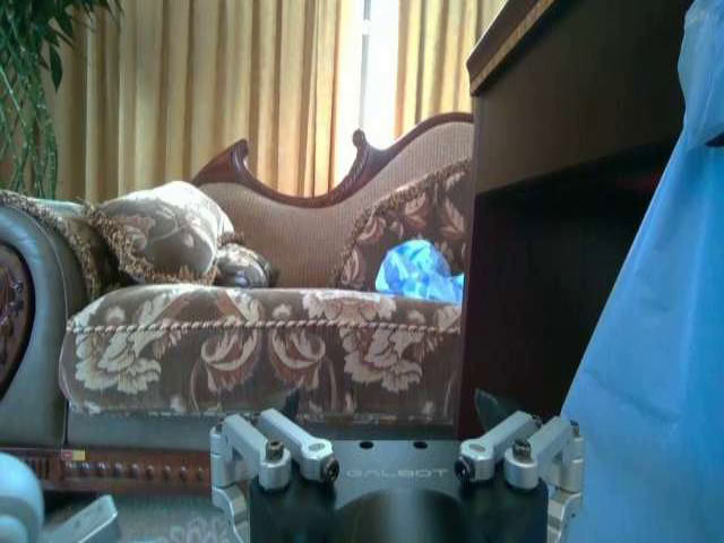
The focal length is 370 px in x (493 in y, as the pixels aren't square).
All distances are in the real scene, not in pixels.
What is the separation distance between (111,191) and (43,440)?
1.749 metres

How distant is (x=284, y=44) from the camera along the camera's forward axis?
227.8 centimetres

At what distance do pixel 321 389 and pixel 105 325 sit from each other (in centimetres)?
50.7

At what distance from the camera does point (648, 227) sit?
210mm

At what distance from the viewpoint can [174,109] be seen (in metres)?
2.252

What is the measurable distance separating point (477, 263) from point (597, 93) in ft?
0.891

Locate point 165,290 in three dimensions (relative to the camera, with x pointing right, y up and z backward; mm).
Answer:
(-496, -22, -908)

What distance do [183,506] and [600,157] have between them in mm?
1133

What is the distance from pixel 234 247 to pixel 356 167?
67.3 cm

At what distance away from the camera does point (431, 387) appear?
87.1 centimetres

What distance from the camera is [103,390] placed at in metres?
0.822

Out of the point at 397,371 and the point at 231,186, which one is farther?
the point at 231,186

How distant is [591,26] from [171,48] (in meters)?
2.483

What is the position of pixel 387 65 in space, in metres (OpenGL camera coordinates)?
(0.139, 1.016, -2.327)

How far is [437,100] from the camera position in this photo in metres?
2.401

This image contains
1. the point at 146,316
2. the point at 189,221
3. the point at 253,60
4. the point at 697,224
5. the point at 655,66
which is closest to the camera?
the point at 697,224

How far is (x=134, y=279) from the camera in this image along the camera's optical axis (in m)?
0.963

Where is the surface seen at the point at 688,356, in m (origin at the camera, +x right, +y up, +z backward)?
(0.169, -0.031, -0.191)

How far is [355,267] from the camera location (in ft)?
4.815

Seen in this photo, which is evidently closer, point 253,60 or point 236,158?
point 236,158

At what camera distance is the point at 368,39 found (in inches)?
91.16

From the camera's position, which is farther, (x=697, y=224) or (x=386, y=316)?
(x=386, y=316)

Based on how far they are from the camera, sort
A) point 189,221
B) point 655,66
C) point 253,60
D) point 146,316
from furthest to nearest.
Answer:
point 253,60
point 189,221
point 146,316
point 655,66
